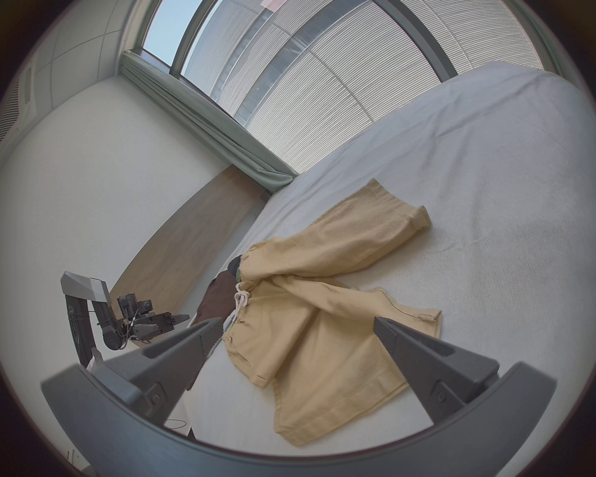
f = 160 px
The camera sees point (331,293) at a depth of 0.196 meters.
The camera sees point (168,193) at a depth of 0.912 meters.
The camera sees point (301,258) at a depth of 0.267 meters.
The camera sees point (204,302) at a depth of 0.539 meters.
The camera sees point (273,272) at a depth of 0.292 meters.
The camera sees point (314,184) at a depth of 0.695 meters.
The distance from the camera to point (309,339) is 0.208 meters.
